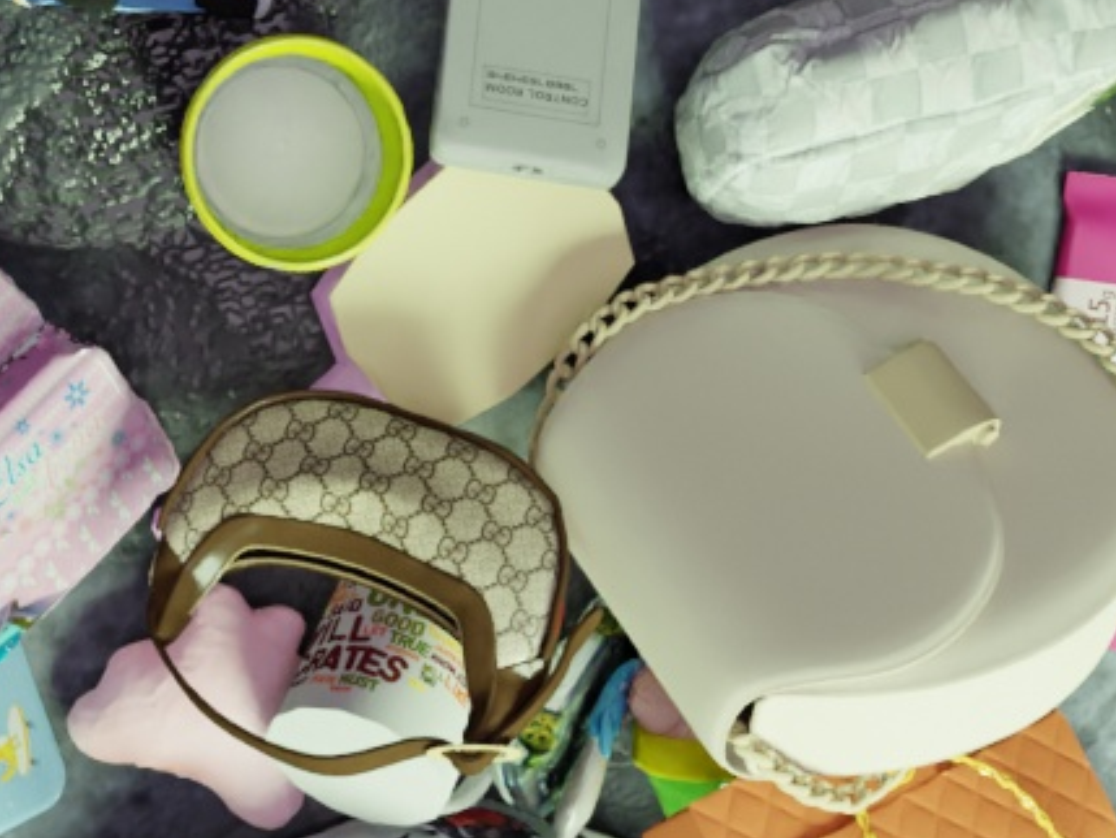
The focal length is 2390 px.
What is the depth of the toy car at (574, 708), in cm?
98.2
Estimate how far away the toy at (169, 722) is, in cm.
97.1
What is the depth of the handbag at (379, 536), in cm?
89.2
